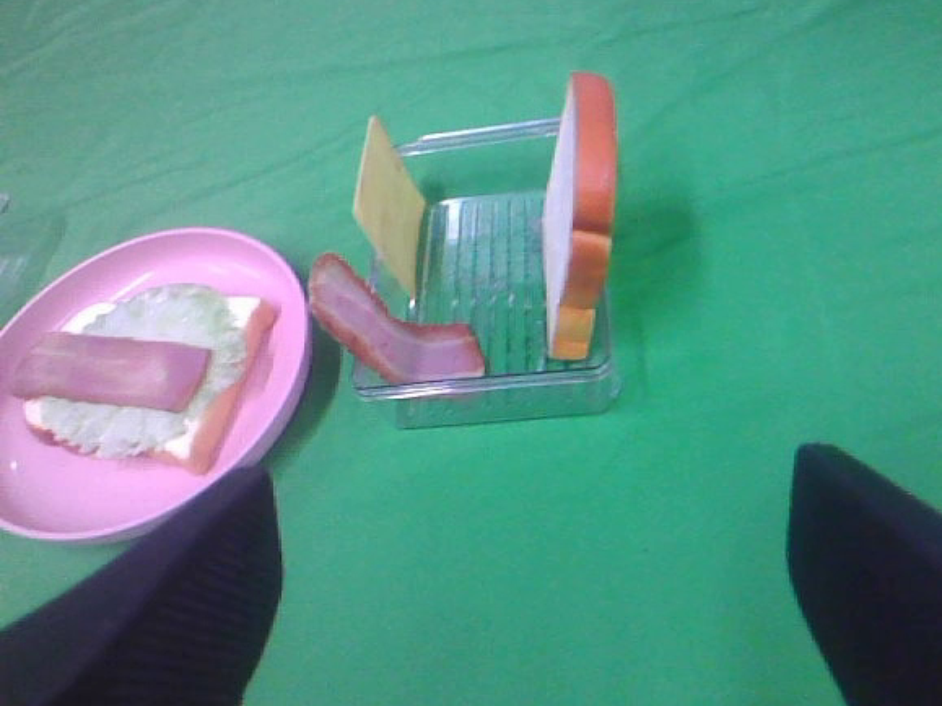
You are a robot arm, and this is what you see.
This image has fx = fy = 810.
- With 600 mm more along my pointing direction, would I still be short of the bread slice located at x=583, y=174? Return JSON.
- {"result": false}
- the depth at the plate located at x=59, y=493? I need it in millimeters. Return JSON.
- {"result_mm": 440}
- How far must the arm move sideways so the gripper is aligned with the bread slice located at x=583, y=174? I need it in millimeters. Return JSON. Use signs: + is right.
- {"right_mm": 33}
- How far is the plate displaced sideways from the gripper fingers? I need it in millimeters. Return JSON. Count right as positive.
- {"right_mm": -241}
